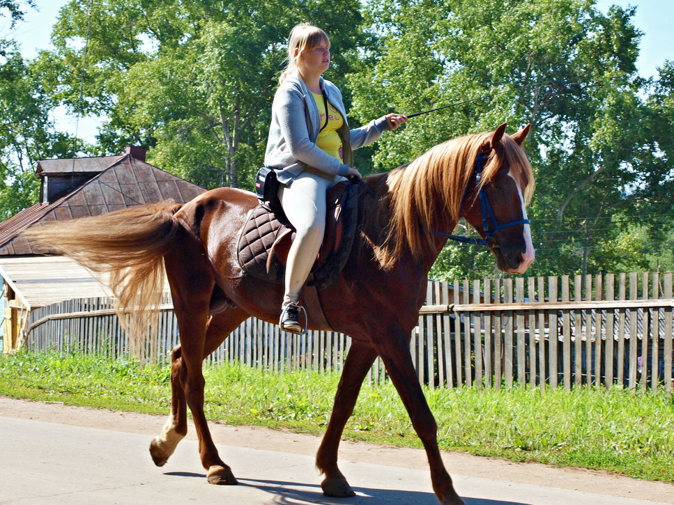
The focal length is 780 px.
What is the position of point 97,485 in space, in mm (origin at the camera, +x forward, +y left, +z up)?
(5252, 1603, -1557)

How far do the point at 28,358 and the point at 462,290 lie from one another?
9.88m

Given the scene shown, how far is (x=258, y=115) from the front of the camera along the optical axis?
46818 mm

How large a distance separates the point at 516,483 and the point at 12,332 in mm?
25789

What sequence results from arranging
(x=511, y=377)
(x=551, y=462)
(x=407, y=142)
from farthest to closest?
(x=407, y=142)
(x=511, y=377)
(x=551, y=462)

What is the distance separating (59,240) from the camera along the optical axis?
6.27 metres

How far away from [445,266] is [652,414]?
28021mm

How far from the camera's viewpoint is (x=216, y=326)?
6.45m

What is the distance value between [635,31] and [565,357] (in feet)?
107

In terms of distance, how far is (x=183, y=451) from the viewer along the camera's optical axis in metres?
6.80

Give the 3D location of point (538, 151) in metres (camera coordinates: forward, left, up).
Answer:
(36.35, -9.35, 4.69)

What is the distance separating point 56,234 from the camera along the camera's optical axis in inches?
248

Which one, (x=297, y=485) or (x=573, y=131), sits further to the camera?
(x=573, y=131)

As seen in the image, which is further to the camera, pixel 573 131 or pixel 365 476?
pixel 573 131

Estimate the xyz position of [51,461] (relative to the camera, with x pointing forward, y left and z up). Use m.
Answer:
(6.04, 2.19, -1.61)

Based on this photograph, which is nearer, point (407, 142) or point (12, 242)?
point (12, 242)

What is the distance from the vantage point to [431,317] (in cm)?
1095

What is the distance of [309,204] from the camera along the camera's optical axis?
4.97 metres

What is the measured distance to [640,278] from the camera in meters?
9.39

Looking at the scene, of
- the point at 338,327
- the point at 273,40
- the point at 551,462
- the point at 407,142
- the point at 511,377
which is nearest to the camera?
the point at 338,327

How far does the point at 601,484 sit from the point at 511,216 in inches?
92.9

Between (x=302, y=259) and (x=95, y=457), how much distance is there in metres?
2.68

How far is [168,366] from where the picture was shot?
45.1 feet
